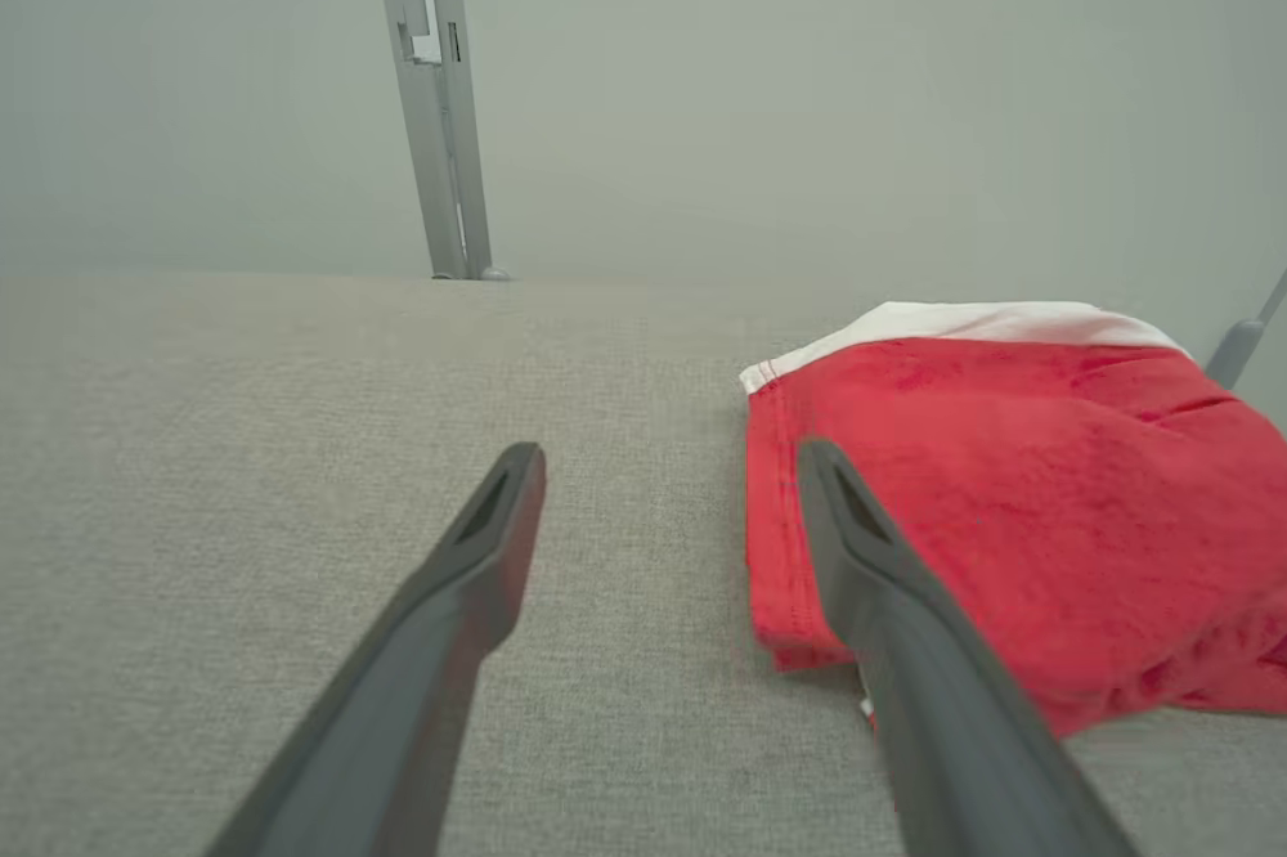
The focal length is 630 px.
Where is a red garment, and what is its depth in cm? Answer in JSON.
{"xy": [1107, 505], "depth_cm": 18.1}
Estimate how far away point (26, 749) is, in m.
0.175
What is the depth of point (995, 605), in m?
0.178
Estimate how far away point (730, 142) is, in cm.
63.0
